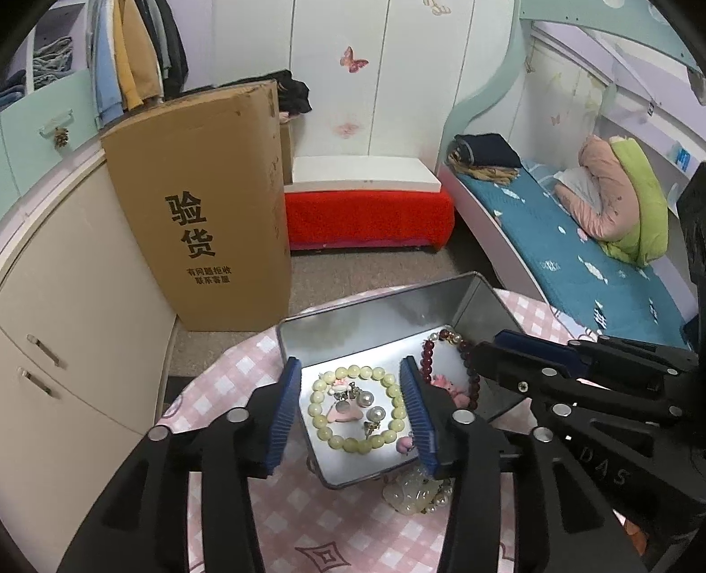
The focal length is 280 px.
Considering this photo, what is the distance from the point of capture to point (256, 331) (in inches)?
41.34

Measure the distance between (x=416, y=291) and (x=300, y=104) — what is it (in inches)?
42.28

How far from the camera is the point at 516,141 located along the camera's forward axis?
1.272 metres

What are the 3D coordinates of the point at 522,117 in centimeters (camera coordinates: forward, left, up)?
(114.9, -96.9, 97.9)

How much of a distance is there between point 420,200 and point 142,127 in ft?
3.493

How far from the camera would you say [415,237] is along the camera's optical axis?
129.7 cm

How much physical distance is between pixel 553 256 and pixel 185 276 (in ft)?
4.216

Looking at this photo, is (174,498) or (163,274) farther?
(163,274)

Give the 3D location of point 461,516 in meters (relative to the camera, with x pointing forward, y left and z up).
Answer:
(0.039, -0.022, -0.047)

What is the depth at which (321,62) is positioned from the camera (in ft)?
3.064

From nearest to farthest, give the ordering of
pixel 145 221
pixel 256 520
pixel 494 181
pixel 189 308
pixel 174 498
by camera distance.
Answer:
pixel 174 498
pixel 256 520
pixel 145 221
pixel 189 308
pixel 494 181

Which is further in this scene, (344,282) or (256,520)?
(344,282)

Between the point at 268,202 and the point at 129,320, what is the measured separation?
560mm

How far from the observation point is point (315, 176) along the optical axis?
110.6 centimetres

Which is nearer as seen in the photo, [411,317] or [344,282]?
[411,317]

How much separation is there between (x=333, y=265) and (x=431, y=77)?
3.488 ft

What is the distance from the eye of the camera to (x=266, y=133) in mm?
594

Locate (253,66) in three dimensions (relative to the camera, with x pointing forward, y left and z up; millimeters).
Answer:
(884, 441, 983)

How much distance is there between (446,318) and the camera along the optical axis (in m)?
0.224

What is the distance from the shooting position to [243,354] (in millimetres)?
207

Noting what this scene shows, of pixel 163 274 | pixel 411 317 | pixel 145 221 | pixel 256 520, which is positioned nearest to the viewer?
pixel 256 520

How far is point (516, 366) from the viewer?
0.108 m

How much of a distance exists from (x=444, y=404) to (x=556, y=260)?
1.017m
